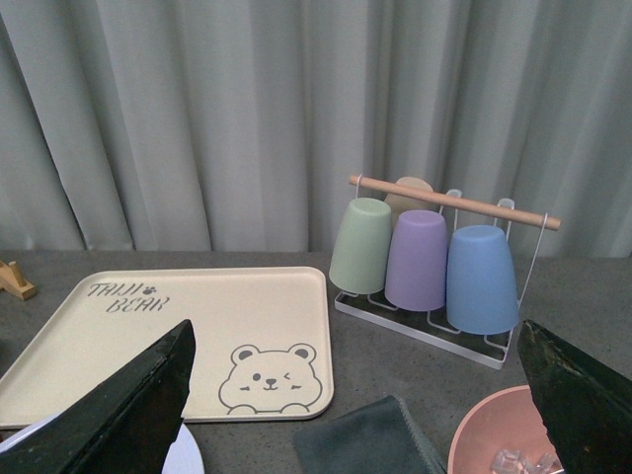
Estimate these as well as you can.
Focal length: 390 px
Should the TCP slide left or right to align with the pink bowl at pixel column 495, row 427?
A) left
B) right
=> B) right
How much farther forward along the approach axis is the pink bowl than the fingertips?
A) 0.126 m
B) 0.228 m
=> A) 0.126 m
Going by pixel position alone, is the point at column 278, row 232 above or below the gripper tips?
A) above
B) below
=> A) above
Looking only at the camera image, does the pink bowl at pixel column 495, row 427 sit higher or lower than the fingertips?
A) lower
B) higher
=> A) lower
